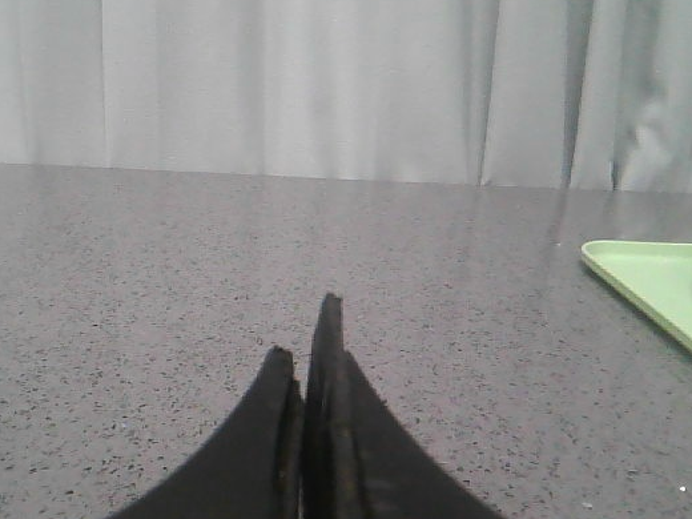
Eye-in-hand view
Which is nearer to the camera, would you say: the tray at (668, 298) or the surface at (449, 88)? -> When the tray at (668, 298) and the surface at (449, 88) are compared by distance to the camera, the closer is the tray at (668, 298).
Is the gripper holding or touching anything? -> No, the gripper doesn't appear to be holding anything.
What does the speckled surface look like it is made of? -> It looks like granite or a similar speckled stone.
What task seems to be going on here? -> It isn't clear what the task is, as the gripper is just above a mostly empty surface with a green item off to the right.
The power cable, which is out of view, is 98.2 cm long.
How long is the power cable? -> The power cable is 98.2 cm long.
